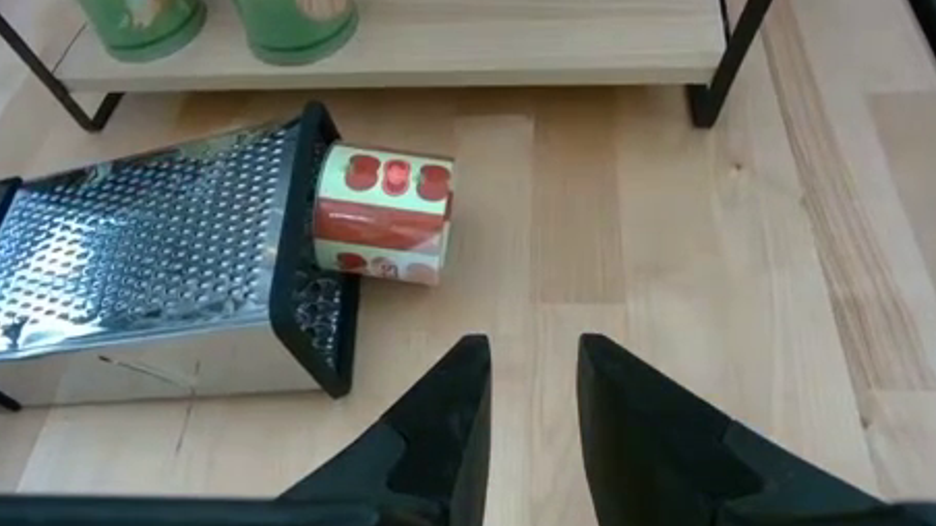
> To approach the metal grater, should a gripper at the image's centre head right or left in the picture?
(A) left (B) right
A
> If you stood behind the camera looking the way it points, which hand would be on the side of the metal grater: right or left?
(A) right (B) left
B
